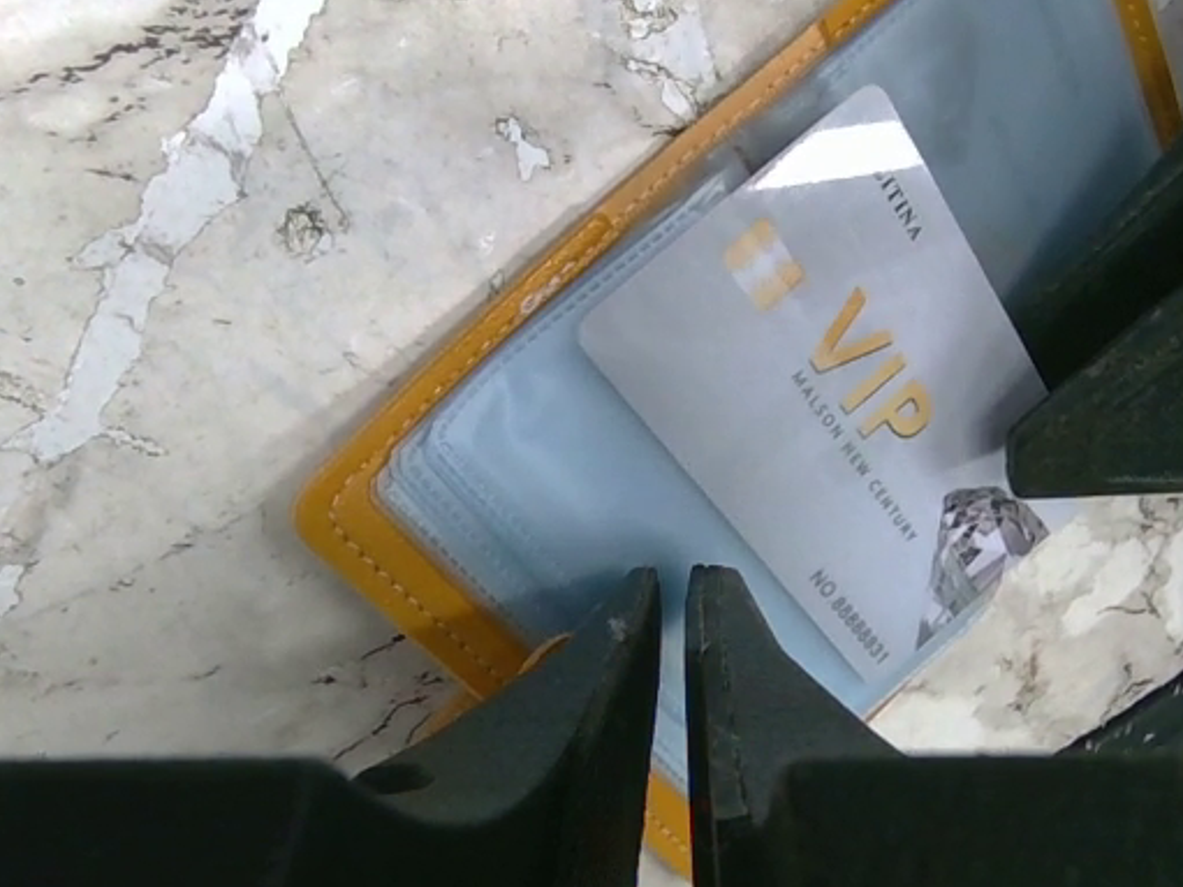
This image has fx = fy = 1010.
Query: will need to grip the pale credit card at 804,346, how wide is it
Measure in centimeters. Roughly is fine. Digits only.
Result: 5
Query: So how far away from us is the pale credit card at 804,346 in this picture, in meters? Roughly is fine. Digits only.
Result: 0.15
